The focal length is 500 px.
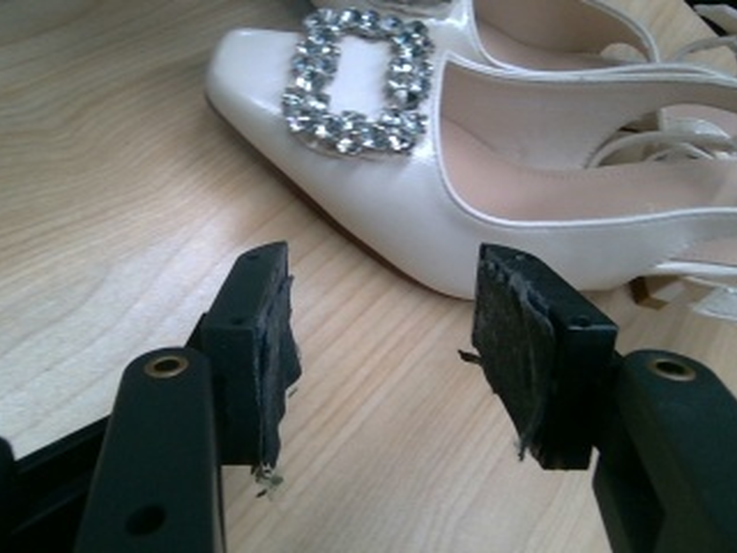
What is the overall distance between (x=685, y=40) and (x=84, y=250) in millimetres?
444

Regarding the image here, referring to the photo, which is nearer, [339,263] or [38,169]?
[38,169]

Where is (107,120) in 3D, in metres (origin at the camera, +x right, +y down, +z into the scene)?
(-0.082, -0.049, 0.151)

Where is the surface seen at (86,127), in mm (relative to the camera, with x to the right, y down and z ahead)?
(-86, -46, 147)

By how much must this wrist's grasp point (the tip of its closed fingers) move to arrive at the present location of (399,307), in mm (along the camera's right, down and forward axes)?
(8, 9, 60)

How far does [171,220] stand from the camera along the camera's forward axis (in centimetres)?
14.8

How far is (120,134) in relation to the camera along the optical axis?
15.1 centimetres

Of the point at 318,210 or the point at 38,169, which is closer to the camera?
the point at 38,169

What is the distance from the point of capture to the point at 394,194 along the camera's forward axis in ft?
0.480

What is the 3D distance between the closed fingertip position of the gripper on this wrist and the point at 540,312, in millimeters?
40

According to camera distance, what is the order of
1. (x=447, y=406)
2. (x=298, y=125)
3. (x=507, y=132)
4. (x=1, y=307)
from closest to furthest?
1. (x=1, y=307)
2. (x=298, y=125)
3. (x=447, y=406)
4. (x=507, y=132)

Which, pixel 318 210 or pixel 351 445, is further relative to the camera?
pixel 318 210

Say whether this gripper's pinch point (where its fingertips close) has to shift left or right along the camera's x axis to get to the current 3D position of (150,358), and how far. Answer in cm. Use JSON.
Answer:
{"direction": "left", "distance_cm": 3.4}

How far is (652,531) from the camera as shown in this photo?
2.63 inches

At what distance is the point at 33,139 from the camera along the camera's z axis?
0.138m

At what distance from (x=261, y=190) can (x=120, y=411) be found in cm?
11.5

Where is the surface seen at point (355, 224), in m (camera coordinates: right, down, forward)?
(-0.004, -0.016, 0.156)

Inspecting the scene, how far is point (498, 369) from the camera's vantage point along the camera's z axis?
97 mm

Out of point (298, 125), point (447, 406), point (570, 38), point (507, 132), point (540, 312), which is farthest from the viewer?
point (570, 38)

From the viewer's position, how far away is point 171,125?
0.161 metres

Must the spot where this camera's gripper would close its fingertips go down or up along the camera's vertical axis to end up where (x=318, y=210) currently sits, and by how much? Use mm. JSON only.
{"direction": "up", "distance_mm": 25}

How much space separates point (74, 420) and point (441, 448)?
0.104m

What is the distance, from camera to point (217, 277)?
147mm

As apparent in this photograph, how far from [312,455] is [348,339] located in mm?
37

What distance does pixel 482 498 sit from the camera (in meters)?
0.157

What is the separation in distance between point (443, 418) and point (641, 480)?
9.4cm

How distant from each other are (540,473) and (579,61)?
19.5 centimetres
